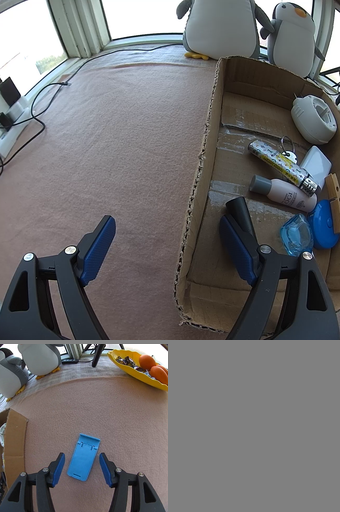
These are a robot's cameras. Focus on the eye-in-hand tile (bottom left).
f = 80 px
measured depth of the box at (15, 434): 5 inches
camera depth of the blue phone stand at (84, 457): 5 inches
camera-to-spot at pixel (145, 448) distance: 5 inches
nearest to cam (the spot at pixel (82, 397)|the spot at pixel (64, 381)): the spot at pixel (82, 397)
